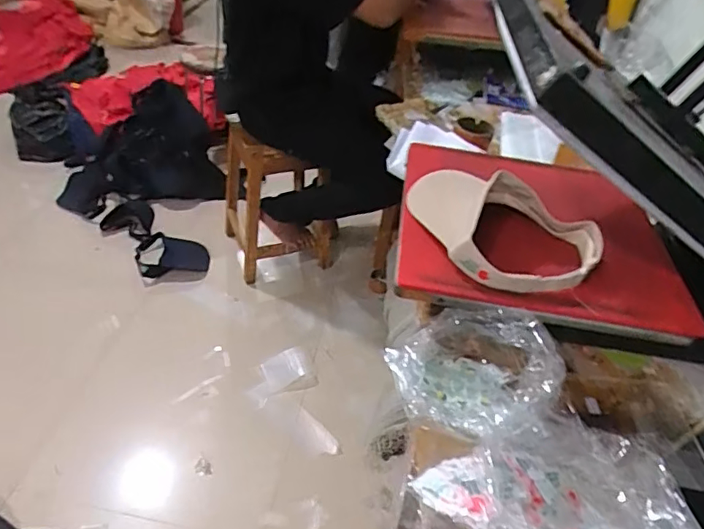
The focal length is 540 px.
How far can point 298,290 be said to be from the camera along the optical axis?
1925 mm

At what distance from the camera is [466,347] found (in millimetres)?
693

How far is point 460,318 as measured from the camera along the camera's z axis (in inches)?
26.62

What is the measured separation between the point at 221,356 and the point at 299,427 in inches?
13.47

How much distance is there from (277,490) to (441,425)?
89.0cm

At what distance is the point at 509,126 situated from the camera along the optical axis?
136.9 centimetres

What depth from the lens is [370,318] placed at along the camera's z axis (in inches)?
68.99

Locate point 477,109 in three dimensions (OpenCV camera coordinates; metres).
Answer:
(0.338, -0.415, 1.441)

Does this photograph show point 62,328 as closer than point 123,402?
No

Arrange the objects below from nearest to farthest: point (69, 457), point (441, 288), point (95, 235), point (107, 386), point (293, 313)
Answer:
1. point (441, 288)
2. point (69, 457)
3. point (107, 386)
4. point (293, 313)
5. point (95, 235)

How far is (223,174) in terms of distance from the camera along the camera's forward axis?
2.38 meters

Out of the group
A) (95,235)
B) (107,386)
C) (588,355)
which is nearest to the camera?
(588,355)

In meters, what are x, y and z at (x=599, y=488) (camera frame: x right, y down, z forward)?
(0.265, 0.239, 0.573)

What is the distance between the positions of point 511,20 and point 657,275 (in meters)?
0.39

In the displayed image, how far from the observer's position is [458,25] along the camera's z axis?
1555 millimetres

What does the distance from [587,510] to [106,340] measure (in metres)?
1.53

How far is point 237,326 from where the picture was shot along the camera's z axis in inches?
68.22

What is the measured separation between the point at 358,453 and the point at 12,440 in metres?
0.96

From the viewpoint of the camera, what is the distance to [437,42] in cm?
154.7

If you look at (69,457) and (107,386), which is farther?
(107,386)

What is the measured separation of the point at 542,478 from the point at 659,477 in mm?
114

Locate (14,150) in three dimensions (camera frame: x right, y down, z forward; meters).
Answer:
(-1.532, -0.516, 2.439)

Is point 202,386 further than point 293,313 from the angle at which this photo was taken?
No
